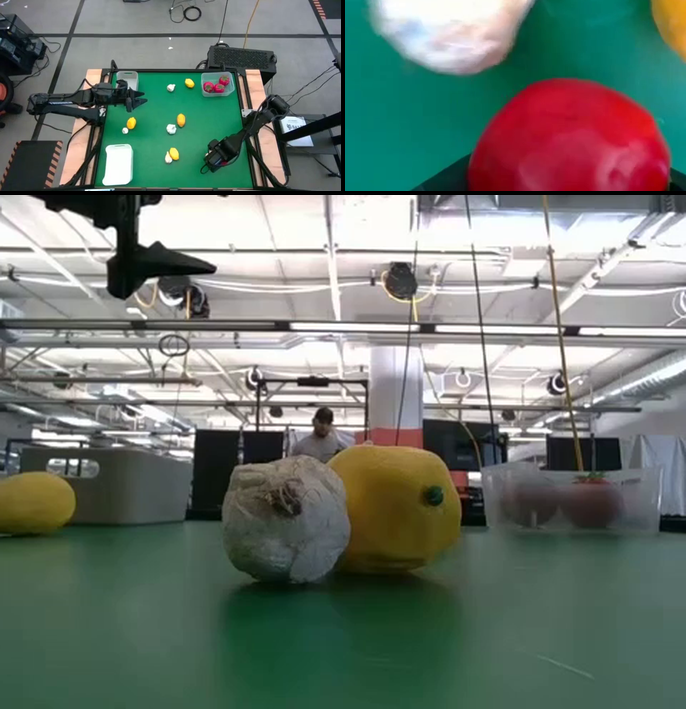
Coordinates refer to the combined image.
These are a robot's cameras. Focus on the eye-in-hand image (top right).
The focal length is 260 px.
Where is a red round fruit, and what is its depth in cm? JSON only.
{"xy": [569, 165], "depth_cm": 7.1}
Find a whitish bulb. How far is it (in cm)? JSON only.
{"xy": [448, 19], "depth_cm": 6.9}
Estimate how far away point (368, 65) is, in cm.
11.7
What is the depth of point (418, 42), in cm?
7.0
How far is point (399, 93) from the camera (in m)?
0.125
